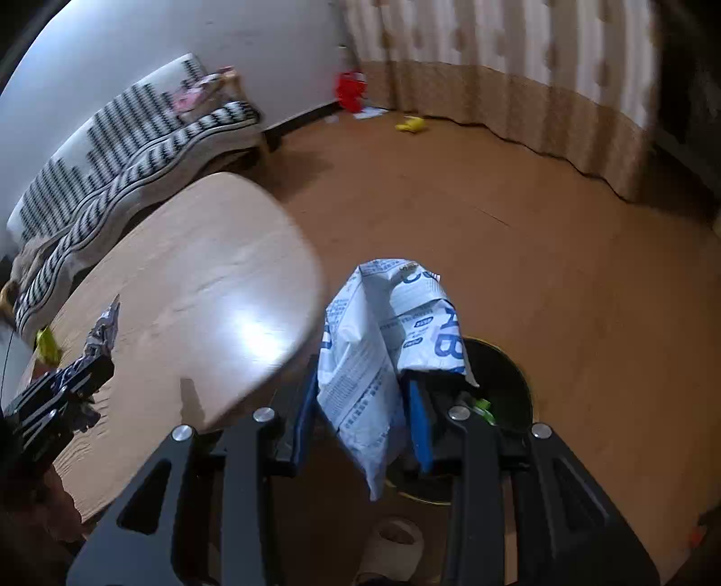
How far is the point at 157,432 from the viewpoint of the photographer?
0.181 m

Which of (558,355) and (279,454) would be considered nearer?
(279,454)

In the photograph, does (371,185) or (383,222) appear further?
(371,185)

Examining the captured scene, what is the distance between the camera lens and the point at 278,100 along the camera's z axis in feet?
5.310

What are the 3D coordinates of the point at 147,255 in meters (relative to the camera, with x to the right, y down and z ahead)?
(-0.364, -0.067, 0.363)

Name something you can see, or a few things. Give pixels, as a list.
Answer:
- curtain (517, 68)

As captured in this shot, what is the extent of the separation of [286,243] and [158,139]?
1.502 meters

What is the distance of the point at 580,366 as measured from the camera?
0.535m

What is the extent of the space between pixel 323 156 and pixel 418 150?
1.769ft

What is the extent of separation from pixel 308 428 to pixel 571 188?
1.421 m

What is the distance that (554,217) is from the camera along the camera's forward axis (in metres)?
0.850

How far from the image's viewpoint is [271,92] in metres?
1.531

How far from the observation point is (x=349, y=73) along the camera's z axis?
172.6 centimetres

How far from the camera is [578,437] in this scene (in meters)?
0.436

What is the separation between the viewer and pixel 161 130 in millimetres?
1025

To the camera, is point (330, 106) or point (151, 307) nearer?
point (151, 307)

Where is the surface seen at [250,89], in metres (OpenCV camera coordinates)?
(-0.779, -1.441, 1.424)

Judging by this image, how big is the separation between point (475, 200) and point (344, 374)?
42.07 inches
